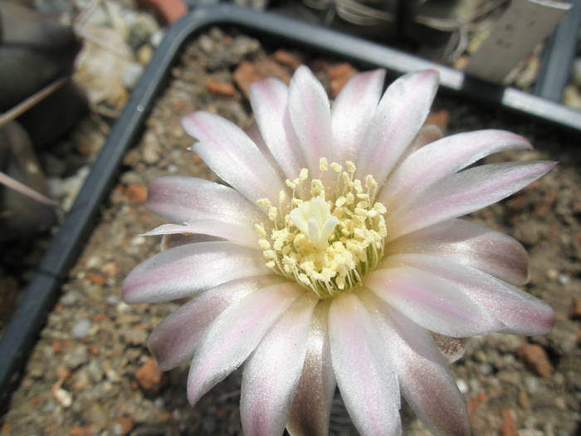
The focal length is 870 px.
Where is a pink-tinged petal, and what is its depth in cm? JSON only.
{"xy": [487, 294], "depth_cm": 9.6}
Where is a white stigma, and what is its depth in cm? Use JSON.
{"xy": [314, 221], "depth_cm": 10.8}
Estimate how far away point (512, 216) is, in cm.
15.0
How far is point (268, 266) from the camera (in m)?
0.108
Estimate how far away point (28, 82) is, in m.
0.148
